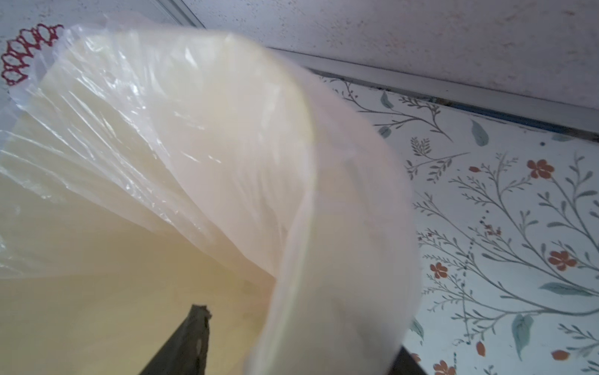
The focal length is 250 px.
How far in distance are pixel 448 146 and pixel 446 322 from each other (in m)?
0.169

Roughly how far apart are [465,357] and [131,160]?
304 millimetres

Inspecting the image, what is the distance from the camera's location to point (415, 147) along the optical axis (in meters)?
0.303

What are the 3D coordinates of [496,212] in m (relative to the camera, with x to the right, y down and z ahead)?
(0.188, 0.022, 0.255)

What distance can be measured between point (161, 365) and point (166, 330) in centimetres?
15.7

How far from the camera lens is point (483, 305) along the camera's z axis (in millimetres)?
240

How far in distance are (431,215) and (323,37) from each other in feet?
0.932

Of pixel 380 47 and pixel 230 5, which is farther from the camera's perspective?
pixel 230 5

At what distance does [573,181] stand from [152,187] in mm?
344

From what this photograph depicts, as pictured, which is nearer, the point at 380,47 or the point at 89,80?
the point at 89,80

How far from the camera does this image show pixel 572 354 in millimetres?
211

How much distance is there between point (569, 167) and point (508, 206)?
57mm

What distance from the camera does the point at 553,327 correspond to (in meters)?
0.219

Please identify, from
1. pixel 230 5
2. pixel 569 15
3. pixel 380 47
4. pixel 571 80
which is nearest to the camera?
pixel 569 15

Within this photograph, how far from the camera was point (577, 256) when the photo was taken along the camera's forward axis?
22.5cm

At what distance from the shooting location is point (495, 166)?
0.266 metres

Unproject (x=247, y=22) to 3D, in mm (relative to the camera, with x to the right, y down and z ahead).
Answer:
(-97, -288, 456)

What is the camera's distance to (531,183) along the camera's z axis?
25.0cm

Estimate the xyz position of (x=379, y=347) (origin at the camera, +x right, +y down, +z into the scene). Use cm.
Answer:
(2.3, 4.3, 7.5)

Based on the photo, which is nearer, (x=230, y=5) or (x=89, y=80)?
(x=89, y=80)

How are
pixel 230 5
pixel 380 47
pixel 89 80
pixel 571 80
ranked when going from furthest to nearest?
pixel 230 5 → pixel 380 47 → pixel 571 80 → pixel 89 80

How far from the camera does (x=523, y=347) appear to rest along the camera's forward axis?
0.223 metres

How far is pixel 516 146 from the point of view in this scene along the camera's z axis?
0.864 ft
